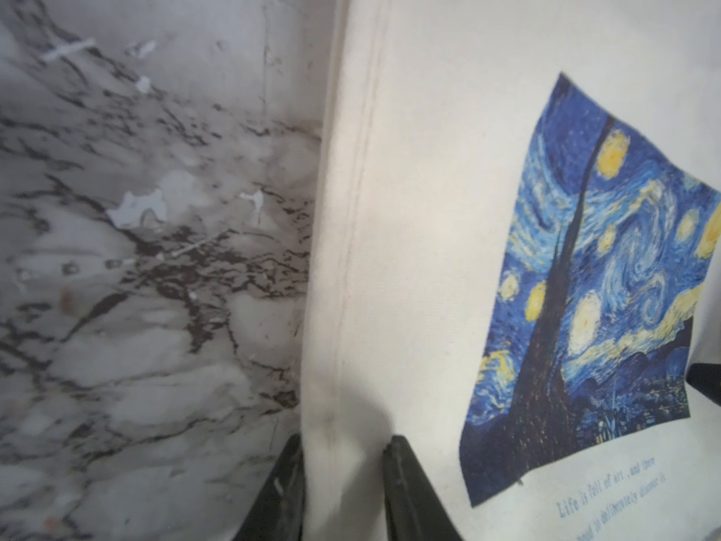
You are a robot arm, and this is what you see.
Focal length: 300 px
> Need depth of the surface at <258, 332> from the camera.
It's about 3 inches away.
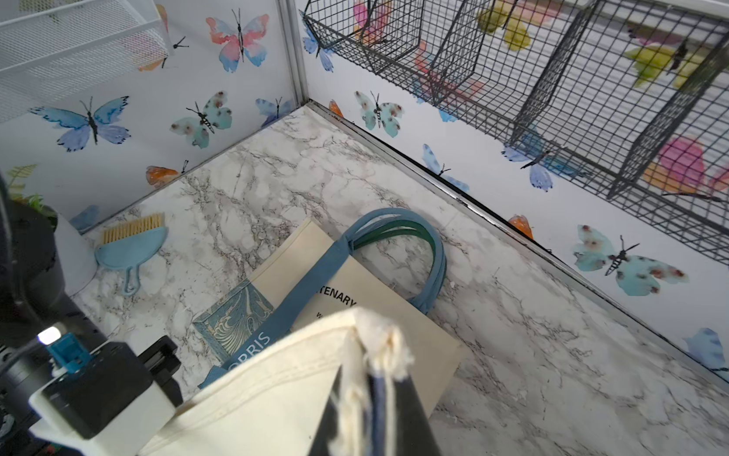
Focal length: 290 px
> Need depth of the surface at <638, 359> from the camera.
It's about 19 inches away.
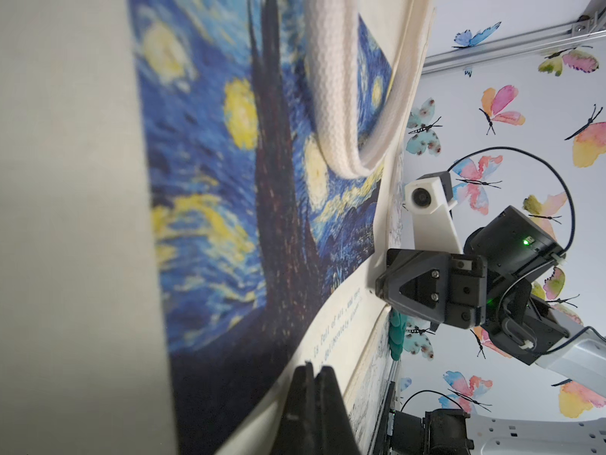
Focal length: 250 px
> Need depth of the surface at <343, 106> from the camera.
It's about 3 inches away.
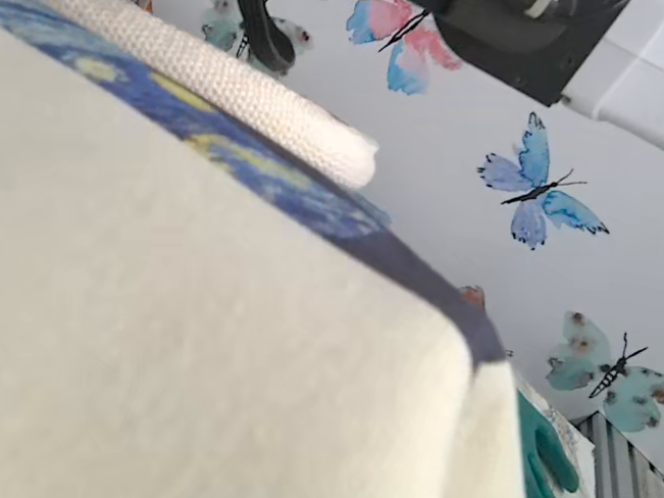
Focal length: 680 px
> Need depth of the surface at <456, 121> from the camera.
It's about 30 inches away.
